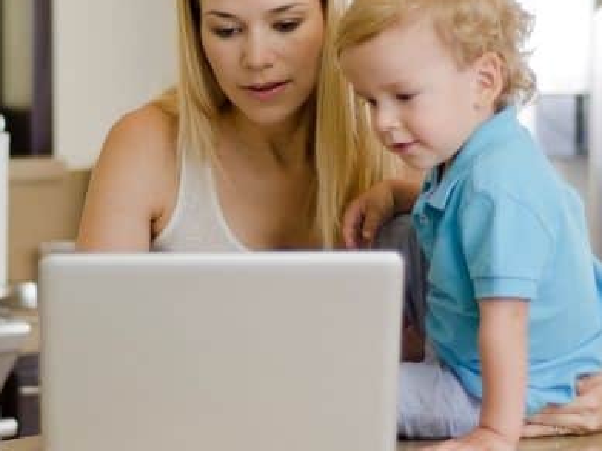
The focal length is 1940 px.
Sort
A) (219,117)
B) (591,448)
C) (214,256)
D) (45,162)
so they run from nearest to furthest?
(214,256), (591,448), (219,117), (45,162)

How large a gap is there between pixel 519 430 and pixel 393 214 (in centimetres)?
41

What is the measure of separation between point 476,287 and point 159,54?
2.69 m

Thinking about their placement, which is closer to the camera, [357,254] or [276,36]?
[357,254]

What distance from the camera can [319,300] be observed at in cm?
162

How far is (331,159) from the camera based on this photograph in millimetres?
2282

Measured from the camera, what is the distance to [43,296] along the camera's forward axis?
1.60 meters

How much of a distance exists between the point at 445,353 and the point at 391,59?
310 millimetres

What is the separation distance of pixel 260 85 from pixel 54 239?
6.98ft

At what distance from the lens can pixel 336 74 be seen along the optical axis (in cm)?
221

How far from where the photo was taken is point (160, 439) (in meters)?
1.66

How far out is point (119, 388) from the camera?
1626 millimetres

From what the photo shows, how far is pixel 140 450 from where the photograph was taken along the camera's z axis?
5.47ft

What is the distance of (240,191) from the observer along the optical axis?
235 cm

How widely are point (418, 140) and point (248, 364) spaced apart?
36 cm

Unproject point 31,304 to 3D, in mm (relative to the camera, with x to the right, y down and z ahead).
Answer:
(-537, 157, 3851)

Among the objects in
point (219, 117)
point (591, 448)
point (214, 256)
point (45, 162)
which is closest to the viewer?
point (214, 256)

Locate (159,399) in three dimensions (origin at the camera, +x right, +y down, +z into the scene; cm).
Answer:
(-12, 15, 164)

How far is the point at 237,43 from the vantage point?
215 centimetres

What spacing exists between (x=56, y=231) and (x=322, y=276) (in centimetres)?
266

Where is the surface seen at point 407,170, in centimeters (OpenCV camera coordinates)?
(13, -7, 231)

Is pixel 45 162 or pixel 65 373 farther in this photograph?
pixel 45 162

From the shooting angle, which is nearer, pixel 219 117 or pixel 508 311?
pixel 508 311
